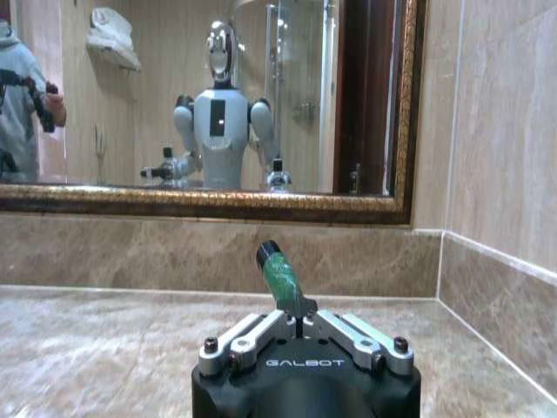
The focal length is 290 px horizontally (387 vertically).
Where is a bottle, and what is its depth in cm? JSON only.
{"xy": [281, 277], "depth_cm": 24.6}
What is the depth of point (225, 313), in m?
0.58
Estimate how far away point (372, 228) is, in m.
0.65
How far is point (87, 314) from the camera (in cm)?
54.7
